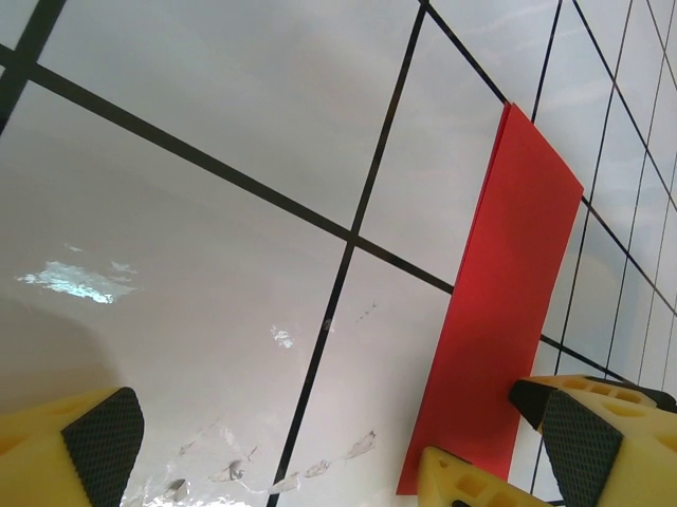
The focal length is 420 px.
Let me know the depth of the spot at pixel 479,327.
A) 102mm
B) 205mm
B) 205mm
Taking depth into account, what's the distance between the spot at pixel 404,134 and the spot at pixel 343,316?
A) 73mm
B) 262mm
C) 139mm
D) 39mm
A) 73mm
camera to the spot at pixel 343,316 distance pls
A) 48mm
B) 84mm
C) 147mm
C) 147mm
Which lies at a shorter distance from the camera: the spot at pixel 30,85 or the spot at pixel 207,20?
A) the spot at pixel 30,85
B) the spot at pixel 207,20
A) the spot at pixel 30,85
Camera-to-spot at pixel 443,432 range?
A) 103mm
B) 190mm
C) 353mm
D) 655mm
B) 190mm
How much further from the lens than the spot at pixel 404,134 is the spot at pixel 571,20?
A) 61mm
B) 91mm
B) 91mm
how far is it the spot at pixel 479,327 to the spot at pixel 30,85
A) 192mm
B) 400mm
A) 192mm
